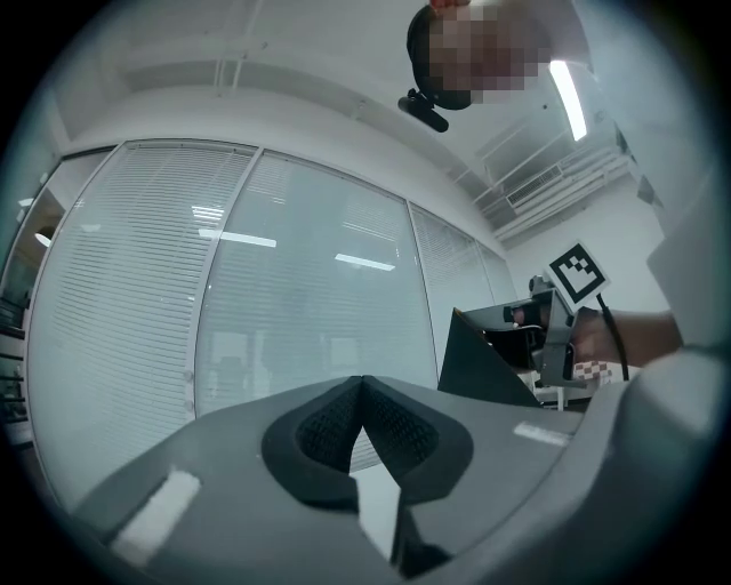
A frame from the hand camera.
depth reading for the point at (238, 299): 52.8 cm.
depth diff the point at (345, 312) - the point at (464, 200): -145.2 cm.
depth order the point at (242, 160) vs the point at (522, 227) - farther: The point at (522, 227).
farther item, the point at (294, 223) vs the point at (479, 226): The point at (479, 226).
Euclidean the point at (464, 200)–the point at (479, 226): 46.2 cm.
